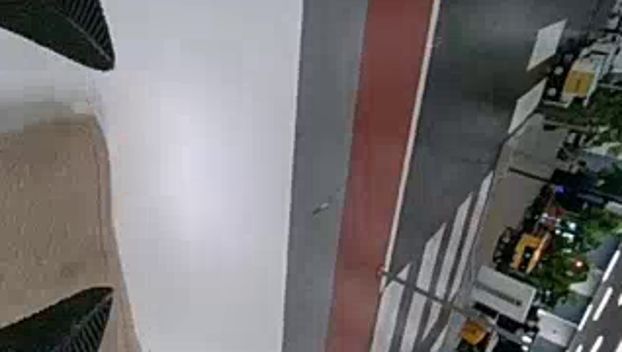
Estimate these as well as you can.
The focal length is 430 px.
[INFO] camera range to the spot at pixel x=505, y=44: 4621mm
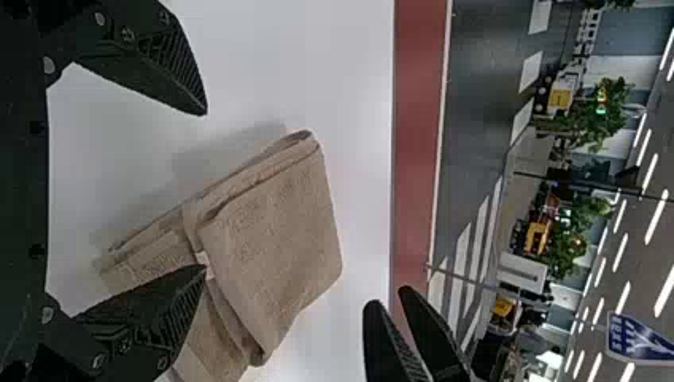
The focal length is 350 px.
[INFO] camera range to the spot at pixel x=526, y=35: 5490mm
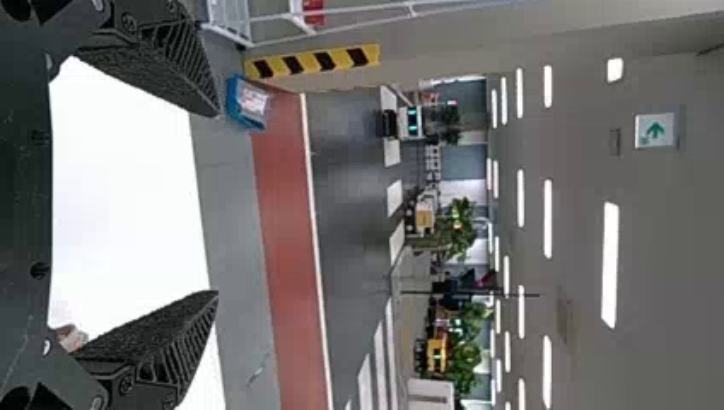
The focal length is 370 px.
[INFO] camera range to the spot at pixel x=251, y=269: 2207mm
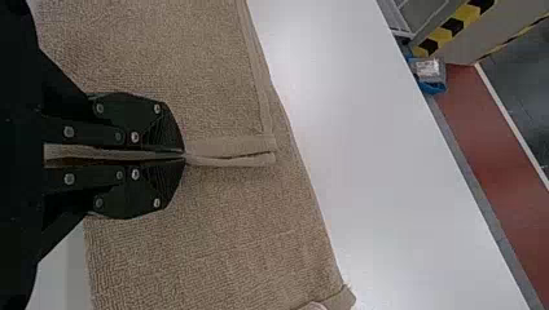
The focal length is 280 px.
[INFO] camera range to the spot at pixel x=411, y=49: 2110mm
